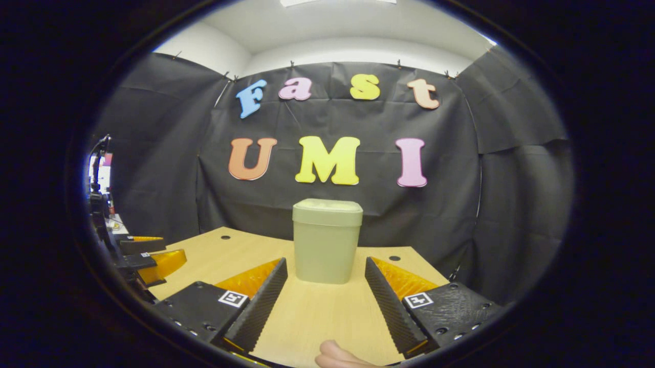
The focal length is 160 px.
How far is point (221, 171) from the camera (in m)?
0.861
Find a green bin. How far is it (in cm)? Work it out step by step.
Location: (326, 248)
Edge pixels: (293, 238), (357, 244)
Apparent span = √((357 − 293)² + (244 − 238)²) = 64 px
Physical span ≈ 18.6 cm
Distance from the camera = focal length × physical span ÷ apparent span = 160 × 18.6 ÷ 64 = 46.5 cm
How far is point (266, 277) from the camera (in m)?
0.103
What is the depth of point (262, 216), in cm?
87.3
